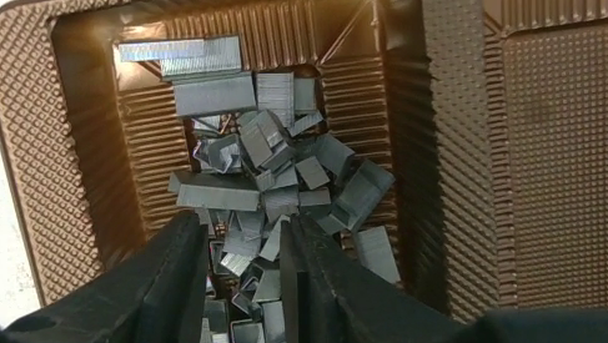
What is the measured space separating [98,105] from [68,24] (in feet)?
0.093

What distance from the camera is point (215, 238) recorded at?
0.620 feet

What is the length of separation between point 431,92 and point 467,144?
17 mm

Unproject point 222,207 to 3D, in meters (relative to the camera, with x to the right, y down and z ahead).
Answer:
(-0.028, 0.012, 0.182)

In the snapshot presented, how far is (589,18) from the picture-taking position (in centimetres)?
18.7

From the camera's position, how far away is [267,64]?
0.585 ft

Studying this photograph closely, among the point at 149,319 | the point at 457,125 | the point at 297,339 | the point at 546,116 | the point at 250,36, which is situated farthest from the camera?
the point at 546,116

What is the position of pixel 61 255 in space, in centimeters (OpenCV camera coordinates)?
(-6.7, 2.3, 14.4)

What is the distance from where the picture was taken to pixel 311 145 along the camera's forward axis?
184mm

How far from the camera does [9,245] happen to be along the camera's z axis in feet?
0.627

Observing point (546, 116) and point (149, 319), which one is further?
point (546, 116)

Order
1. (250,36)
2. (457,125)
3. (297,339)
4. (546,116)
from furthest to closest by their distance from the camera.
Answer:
(546,116) > (250,36) > (457,125) > (297,339)

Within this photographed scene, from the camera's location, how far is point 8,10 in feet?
0.414

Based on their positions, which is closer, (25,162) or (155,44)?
(25,162)

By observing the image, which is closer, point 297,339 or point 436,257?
point 297,339

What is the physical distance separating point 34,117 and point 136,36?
0.158 ft

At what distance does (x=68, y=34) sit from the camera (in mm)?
137

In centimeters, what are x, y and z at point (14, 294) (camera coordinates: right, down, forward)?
(-10.9, 4.7, 19.6)

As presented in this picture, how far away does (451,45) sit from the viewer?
0.462 ft

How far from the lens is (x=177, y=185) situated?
177 mm

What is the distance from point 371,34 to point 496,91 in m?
0.047

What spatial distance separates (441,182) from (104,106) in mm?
101
